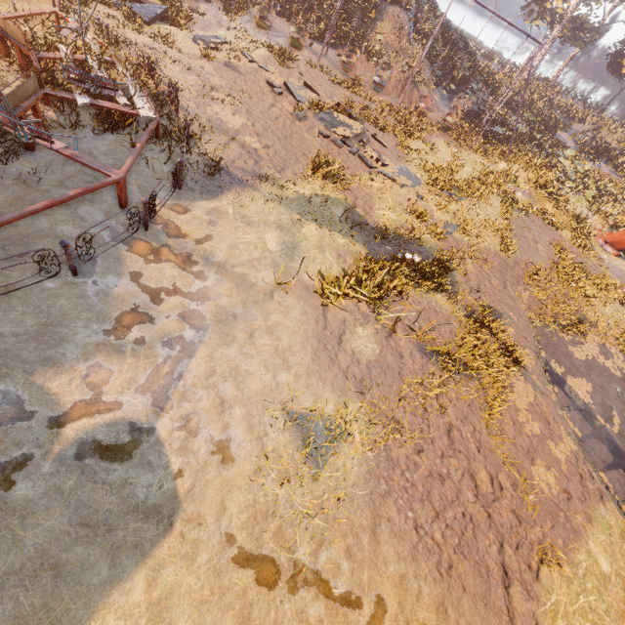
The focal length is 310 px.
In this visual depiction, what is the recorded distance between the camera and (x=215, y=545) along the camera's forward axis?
16.1ft

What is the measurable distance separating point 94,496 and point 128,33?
655 inches

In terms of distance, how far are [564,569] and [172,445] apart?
27.6 ft

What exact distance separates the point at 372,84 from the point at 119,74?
56.0 feet

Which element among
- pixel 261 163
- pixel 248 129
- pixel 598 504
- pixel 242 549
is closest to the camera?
pixel 242 549

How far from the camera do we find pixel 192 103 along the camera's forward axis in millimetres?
11523

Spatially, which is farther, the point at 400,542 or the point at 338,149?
the point at 338,149

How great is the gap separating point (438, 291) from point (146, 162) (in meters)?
10.0

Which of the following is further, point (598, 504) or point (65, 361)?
point (598, 504)

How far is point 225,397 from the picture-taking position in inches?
244

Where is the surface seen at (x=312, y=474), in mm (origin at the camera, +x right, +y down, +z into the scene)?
(9, 3091, 5977)

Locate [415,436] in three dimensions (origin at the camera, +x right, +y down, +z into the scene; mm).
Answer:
(2389, 2864, 7246)

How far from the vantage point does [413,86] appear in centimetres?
2488

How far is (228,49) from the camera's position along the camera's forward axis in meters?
16.3

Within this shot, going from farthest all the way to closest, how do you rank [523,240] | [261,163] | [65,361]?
[523,240] → [261,163] → [65,361]

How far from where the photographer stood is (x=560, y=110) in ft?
136

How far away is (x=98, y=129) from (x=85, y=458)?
8787 millimetres

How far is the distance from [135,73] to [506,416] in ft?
48.9

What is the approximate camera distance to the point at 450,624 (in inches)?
214

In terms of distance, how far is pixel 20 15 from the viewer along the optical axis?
372 inches

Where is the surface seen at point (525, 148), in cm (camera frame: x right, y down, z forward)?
(1849, -1417, 2708)

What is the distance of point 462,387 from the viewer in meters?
8.66
